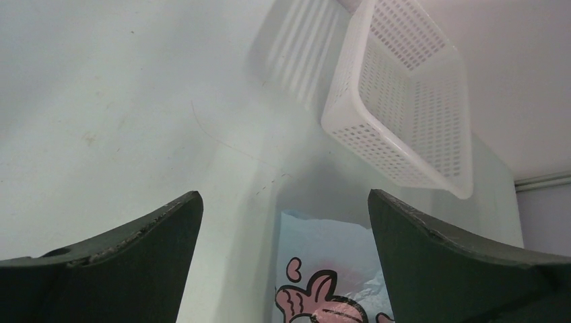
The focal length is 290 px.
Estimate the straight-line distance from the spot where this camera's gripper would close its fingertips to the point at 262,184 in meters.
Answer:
0.196

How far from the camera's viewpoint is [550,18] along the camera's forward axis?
49.9cm

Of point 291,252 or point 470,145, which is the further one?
point 470,145

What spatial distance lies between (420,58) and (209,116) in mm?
479

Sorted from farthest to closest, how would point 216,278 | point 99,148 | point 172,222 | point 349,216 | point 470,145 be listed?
point 470,145 > point 349,216 > point 216,278 > point 99,148 > point 172,222

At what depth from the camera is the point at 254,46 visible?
398 mm

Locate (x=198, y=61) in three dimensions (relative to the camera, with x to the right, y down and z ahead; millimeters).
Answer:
(-105, -118, 340)

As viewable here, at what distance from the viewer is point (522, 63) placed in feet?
1.889

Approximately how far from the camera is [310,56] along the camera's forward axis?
1.518ft

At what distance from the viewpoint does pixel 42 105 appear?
241 mm

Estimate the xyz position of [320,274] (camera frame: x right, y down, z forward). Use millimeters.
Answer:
(31, 104, 268)

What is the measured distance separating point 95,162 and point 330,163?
0.934 feet

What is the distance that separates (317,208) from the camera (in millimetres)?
380

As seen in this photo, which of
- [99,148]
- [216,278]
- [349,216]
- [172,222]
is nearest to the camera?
[172,222]

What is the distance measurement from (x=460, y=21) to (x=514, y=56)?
5.46 inches

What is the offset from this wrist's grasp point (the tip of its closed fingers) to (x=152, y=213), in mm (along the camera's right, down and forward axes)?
(-50, 1, -39)

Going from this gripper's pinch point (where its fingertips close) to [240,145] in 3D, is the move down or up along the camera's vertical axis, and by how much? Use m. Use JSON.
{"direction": "up", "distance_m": 0.039}

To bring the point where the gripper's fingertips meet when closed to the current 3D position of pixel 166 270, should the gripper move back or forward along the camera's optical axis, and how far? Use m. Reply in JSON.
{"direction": "back", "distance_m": 0.043}

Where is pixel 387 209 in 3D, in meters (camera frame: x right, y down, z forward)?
(0.042, 0.020, 0.123)

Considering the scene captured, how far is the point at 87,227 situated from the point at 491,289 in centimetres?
27.2

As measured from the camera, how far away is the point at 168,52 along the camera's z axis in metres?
0.322

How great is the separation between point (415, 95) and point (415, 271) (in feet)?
1.858

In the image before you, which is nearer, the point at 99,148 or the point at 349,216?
the point at 99,148

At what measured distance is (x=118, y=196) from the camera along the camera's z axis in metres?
0.254

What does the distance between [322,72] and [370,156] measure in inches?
6.19

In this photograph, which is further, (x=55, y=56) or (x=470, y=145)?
(x=470, y=145)

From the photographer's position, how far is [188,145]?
0.305 meters
